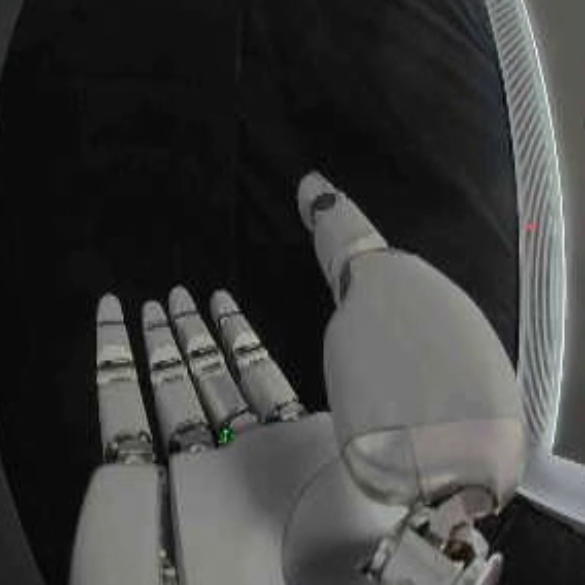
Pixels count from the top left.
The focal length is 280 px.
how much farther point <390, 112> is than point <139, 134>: 21.7 centimetres
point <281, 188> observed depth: 63.7 centimetres
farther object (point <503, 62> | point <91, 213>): point <503, 62>
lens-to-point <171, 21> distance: 52.2 centimetres
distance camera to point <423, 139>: 78.7 centimetres
